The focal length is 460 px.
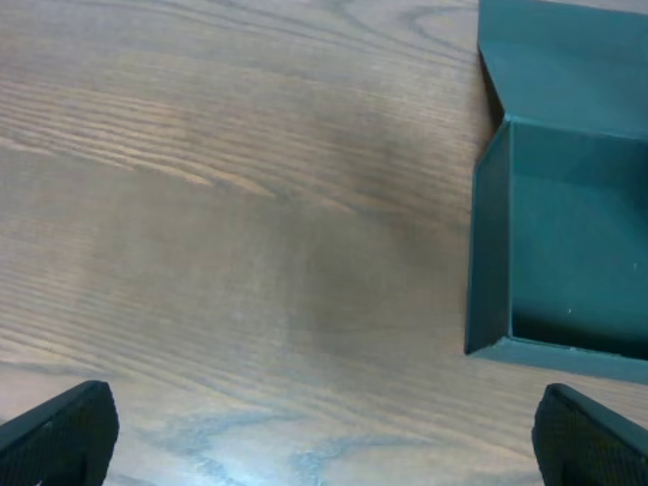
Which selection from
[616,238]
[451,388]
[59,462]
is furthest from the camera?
[616,238]

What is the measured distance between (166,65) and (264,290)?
267 millimetres

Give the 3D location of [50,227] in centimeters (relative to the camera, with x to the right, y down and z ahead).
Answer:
(-24.6, -1.4, 40.7)

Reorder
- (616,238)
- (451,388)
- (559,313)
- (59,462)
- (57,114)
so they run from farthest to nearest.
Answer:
(57,114) → (616,238) → (559,313) → (451,388) → (59,462)

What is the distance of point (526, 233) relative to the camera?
420 mm

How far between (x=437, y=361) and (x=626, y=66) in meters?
0.385

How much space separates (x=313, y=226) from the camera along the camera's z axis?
416 mm

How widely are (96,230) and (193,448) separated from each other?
20.7 cm

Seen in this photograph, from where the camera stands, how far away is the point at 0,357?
364mm

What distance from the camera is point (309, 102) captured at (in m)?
0.466

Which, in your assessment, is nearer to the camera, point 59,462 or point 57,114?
point 59,462

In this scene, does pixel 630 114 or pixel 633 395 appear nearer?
pixel 633 395

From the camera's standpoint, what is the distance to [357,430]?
354 millimetres

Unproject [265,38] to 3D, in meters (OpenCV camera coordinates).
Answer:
(-0.063, -0.221, 0.495)

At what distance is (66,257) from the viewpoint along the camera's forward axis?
0.397 meters

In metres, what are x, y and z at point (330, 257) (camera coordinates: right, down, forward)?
(0.005, 0.012, 0.405)

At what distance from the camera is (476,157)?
0.449 meters

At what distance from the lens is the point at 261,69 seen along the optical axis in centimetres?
47.9

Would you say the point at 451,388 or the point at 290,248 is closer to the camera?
the point at 451,388

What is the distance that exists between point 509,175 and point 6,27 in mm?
536

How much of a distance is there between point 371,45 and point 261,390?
0.371 metres

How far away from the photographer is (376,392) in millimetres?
365

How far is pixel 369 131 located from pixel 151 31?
0.263 meters
